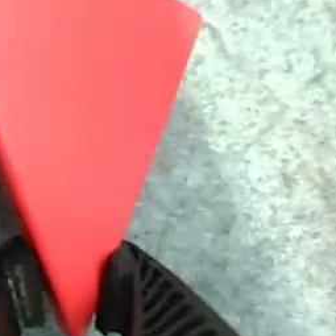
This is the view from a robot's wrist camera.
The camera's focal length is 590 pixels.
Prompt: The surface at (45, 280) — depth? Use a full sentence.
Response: The surface at (45, 280) is at a depth of 11.6 cm.

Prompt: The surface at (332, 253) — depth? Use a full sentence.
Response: The surface at (332, 253) is at a depth of 14.7 cm.

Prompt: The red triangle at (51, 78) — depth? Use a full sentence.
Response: The red triangle at (51, 78) is at a depth of 9.8 cm.

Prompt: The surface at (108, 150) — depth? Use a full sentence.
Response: The surface at (108, 150) is at a depth of 10.9 cm.

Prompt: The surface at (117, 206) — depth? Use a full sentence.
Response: The surface at (117, 206) is at a depth of 11.5 cm.

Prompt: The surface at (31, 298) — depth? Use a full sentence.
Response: The surface at (31, 298) is at a depth of 10.8 cm.

